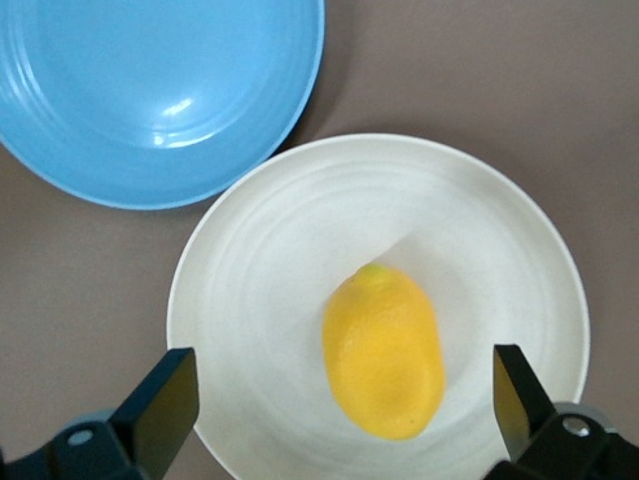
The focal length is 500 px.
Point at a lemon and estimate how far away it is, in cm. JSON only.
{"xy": [380, 337], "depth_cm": 23.0}
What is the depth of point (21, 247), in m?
0.295
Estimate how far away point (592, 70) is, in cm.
26.9
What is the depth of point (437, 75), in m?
0.273
